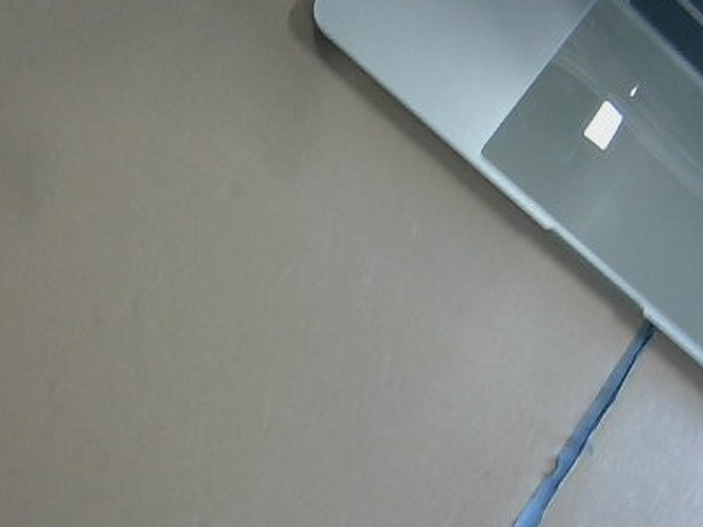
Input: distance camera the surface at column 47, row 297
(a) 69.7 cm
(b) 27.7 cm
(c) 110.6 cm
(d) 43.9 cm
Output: b
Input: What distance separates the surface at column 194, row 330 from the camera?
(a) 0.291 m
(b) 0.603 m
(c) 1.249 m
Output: a
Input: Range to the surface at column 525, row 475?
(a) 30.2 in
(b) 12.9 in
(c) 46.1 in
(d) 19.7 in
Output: b
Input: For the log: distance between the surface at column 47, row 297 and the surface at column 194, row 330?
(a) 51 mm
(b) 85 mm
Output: a
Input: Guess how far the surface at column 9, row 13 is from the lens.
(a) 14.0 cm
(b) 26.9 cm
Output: b
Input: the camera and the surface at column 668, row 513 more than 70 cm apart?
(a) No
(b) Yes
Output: a
